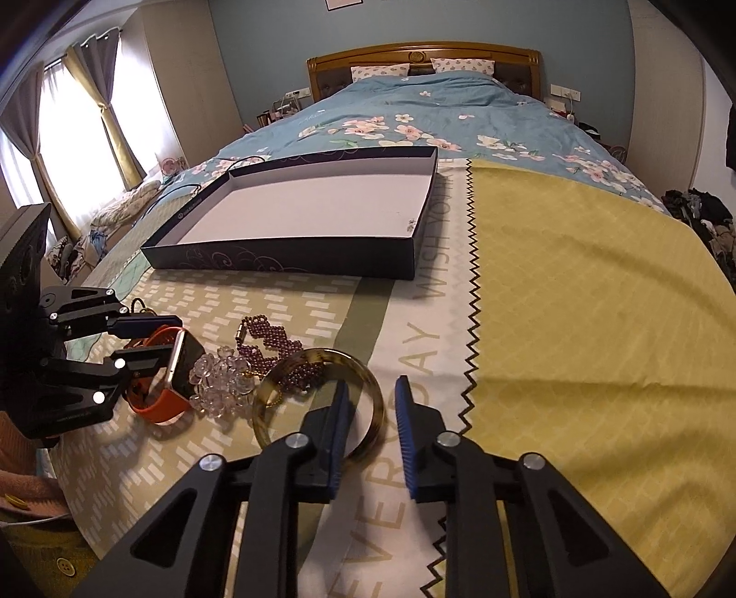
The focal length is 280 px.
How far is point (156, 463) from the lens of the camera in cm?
11.4

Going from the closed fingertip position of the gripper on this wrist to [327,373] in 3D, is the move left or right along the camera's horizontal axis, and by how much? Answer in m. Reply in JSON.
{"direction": "left", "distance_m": 0.023}

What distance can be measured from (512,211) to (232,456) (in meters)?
0.270

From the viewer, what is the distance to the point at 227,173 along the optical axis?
13.30 inches

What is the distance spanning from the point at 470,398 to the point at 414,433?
4.8 centimetres

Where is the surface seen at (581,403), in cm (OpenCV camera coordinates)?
(10.2, 4.1, 10.4)

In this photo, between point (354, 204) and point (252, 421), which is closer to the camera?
point (252, 421)

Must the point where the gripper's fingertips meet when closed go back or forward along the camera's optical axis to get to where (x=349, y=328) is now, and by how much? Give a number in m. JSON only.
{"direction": "forward", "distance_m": 0.030}

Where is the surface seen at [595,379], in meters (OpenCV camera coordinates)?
(0.116, 0.032, 0.109)

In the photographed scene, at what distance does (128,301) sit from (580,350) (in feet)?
1.291

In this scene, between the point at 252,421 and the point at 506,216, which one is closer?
the point at 252,421

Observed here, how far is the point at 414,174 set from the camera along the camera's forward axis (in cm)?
28.0

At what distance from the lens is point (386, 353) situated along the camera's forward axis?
0.473ft

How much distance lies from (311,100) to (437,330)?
8.688 feet

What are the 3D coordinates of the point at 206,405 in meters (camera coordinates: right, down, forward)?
(-0.090, 0.048, 0.132)

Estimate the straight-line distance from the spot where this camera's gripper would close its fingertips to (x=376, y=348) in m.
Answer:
0.028

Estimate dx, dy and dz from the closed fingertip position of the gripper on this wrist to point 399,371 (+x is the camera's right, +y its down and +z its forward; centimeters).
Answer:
(1.3, -1.1, 0.7)

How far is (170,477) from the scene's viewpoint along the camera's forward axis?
0.109 m

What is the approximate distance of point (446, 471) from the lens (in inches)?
2.71

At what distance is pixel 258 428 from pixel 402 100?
1423 millimetres

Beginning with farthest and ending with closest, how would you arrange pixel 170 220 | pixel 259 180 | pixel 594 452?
pixel 259 180, pixel 170 220, pixel 594 452

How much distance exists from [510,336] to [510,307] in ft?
0.070

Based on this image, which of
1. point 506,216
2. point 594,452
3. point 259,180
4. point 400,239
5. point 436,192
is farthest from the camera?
point 259,180

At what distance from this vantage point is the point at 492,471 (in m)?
0.062

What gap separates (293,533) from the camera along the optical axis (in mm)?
50

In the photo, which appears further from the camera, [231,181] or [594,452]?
[231,181]

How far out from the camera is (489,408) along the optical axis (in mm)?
114
